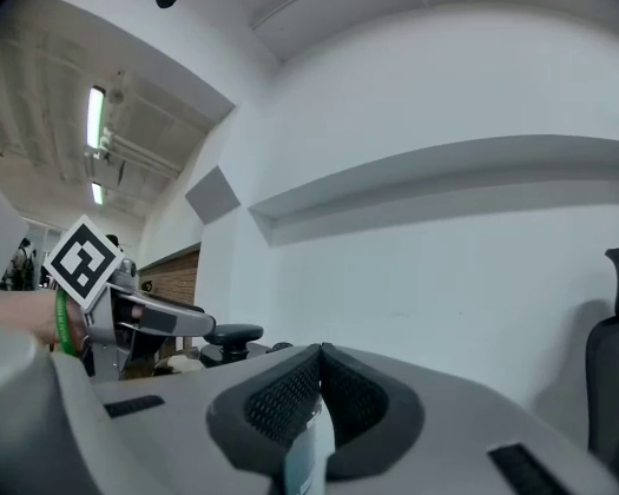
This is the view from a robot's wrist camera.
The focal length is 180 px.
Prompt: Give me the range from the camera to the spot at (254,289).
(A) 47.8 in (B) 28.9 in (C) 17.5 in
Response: B

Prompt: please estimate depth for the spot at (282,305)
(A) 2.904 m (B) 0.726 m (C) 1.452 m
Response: B

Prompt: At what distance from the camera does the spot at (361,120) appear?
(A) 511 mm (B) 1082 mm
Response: A

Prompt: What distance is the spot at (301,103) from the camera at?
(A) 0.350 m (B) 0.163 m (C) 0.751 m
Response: C

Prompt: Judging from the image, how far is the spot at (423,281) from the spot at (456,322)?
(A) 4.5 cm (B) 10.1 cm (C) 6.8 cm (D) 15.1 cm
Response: D

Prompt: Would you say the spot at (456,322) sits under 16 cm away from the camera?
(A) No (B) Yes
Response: A

